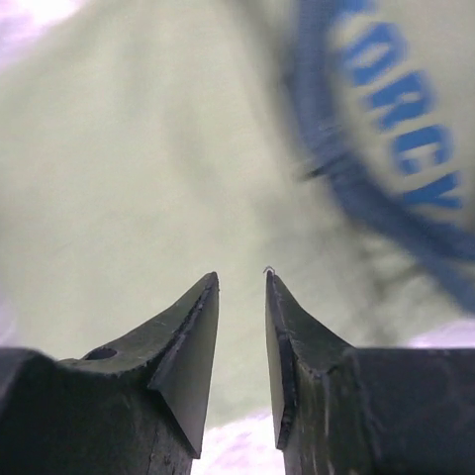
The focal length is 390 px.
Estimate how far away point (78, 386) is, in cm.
4.4
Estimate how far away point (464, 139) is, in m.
0.182
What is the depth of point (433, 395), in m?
0.031
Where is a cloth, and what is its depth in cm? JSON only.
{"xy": [122, 167], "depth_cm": 21.9}
